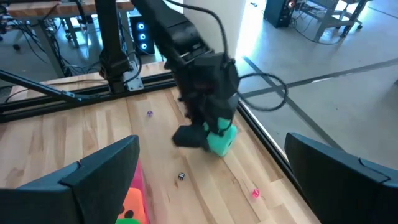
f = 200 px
Q1. how far left-right is the die at (x=221, y=140) relative to the hand
A1. I need to move sideways to line up with the die at (x=221, y=140), and the move is 2.0 inches right.

Q2. How far away along the pointing direction is the die at (x=221, y=140) from the gripper fingertips?
A2. Looking down the gripper's axis, the fingertips are behind the die at (x=221, y=140) by 14.3 inches.

